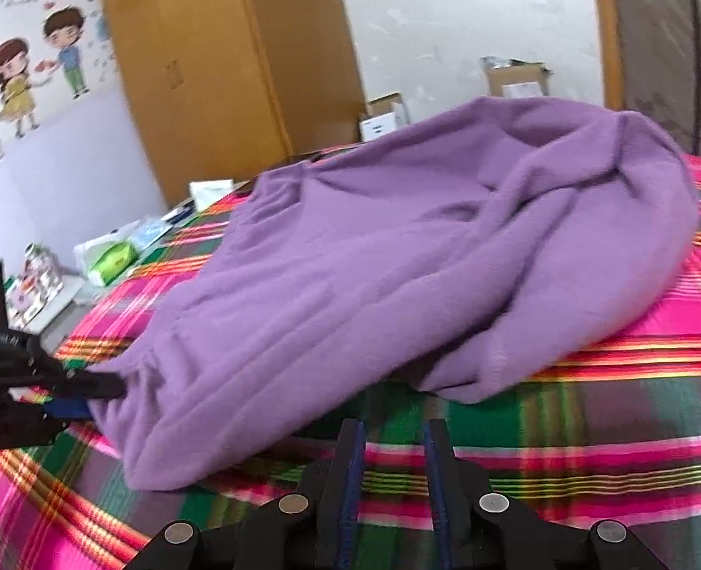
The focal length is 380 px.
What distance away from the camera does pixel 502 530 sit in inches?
2.30

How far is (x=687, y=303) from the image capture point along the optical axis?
17.1 cm

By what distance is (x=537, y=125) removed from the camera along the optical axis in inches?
9.97

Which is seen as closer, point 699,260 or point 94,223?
point 699,260

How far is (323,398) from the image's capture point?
0.163 m

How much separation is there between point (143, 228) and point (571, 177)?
44.66 inches

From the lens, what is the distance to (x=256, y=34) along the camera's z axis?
3.144 feet

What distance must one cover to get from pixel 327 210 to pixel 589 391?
28.1cm

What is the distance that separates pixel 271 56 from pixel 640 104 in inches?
56.51

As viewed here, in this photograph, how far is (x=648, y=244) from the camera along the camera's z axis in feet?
0.445

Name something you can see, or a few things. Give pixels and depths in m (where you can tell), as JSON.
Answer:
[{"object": "garment", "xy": [401, 265]}, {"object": "wooden wardrobe", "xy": [227, 48], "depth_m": 1.010}, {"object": "plaid cover", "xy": [679, 463], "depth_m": 0.103}]

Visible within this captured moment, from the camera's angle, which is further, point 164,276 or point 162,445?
point 164,276

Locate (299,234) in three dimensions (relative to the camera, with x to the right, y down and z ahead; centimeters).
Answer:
(-4.6, -4.6, 34.2)

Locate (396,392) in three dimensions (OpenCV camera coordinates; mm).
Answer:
(23, 54, 187)

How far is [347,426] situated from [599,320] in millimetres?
111

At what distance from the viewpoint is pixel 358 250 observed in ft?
0.808

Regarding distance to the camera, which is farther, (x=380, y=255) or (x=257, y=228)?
(x=257, y=228)

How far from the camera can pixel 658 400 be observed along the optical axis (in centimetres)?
13.1
